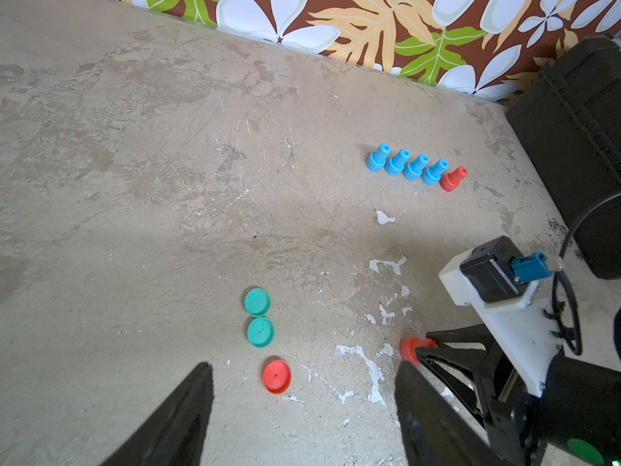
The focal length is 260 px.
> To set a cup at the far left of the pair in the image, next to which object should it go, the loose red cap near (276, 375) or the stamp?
the loose red cap
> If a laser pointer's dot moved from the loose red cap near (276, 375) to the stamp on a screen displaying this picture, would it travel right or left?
right
